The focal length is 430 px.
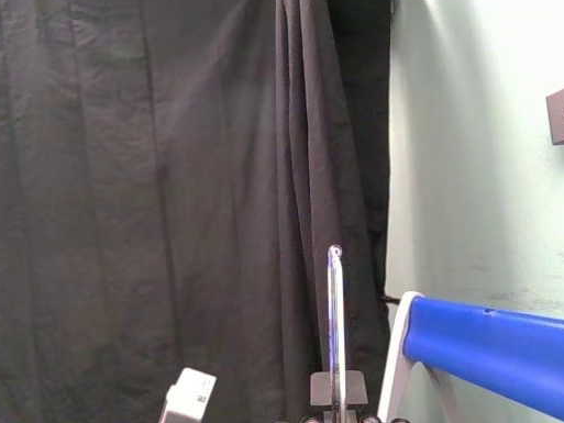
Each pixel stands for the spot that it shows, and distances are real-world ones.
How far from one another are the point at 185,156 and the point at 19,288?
565 mm

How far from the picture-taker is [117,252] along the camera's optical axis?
1.20 metres

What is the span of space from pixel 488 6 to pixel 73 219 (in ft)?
3.74

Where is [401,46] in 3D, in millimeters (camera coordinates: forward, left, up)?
(1257, -350, 481)

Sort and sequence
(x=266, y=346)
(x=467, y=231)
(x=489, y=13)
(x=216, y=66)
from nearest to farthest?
(x=489, y=13), (x=467, y=231), (x=266, y=346), (x=216, y=66)

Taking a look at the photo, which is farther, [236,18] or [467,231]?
[236,18]

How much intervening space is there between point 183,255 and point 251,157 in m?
0.33

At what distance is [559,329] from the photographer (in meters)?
0.30

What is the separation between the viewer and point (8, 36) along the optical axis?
1.26 metres

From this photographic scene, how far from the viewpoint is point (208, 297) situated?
118.3 centimetres

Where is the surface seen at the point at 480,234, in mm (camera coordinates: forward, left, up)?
(952, -452, -52)

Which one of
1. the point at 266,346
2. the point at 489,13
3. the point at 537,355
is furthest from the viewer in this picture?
the point at 266,346

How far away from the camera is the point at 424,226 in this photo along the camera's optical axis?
1.19 meters

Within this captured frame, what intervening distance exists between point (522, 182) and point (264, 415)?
85.6 centimetres

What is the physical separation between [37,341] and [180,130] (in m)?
0.68

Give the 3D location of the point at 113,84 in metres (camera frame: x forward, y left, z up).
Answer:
(1.236, 0.462, 0.351)

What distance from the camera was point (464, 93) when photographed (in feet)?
3.23

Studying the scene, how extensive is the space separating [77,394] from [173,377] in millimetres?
256

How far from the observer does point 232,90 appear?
1.23 metres

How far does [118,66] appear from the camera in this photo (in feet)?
4.07

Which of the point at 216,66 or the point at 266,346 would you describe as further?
the point at 216,66

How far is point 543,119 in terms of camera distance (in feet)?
2.51

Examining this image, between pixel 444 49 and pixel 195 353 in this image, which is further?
pixel 195 353
